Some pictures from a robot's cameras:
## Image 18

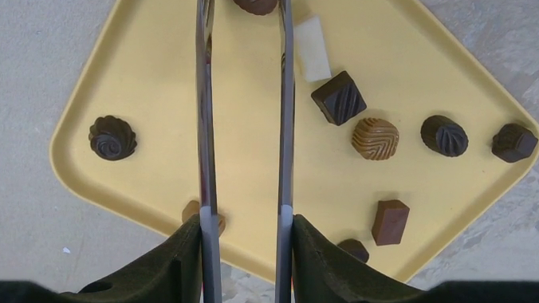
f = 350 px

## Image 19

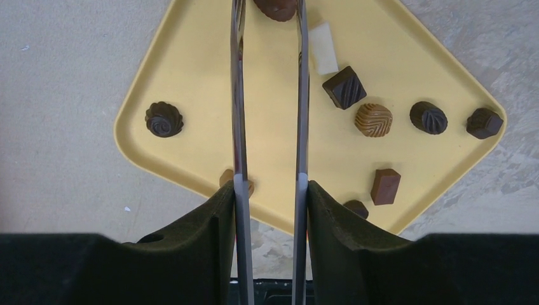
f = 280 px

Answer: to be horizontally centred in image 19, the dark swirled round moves left.
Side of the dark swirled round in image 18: right.
